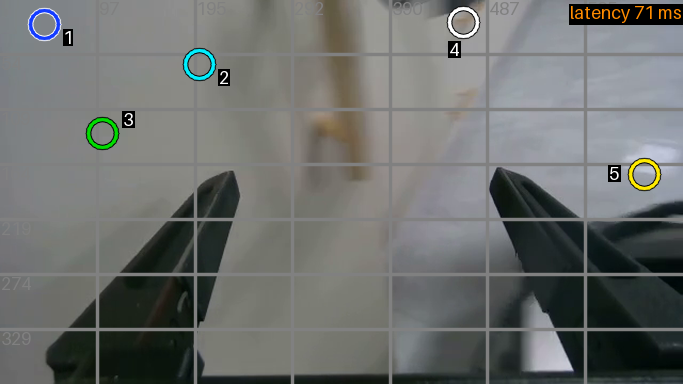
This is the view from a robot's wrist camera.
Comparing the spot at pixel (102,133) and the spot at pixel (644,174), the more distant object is the spot at pixel (644,174).
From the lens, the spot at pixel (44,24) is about 6.5 inches away.
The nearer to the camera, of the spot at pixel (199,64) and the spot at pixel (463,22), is the spot at pixel (199,64).
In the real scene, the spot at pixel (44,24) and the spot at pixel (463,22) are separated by 31.6 inches, point to point.
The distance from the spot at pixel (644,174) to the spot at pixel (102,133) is 47.1 inches.
